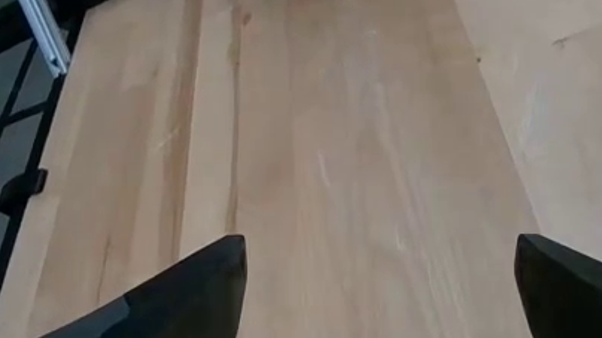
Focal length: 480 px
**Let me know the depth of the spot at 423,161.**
Approx. 11.8 inches.

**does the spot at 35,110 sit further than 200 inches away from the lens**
No.

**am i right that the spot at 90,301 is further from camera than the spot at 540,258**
Yes.

